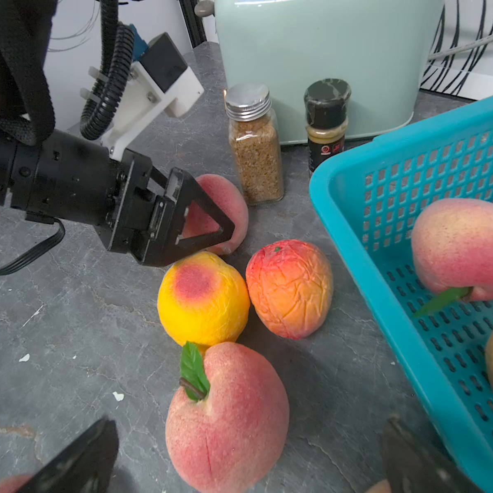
(1) What advance is still needed to bring the fingertips level with the leafed pink peach @ 226,418?
Solution: 1.4 inches
(2) The leafed pink peach @ 226,418 — left of the gripper or not? True or false?
Solution: true
